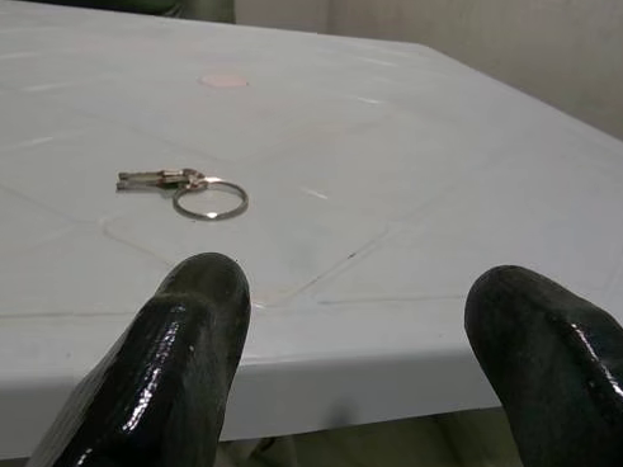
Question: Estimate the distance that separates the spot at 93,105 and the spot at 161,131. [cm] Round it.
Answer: 7 centimeters.

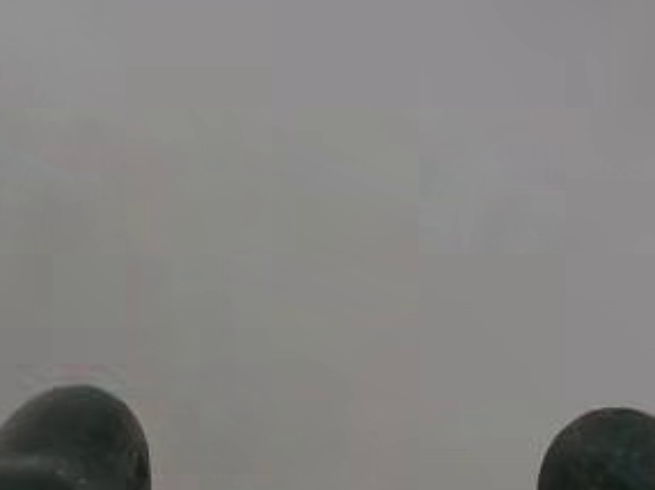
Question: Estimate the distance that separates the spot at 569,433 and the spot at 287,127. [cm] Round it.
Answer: 25 centimeters.

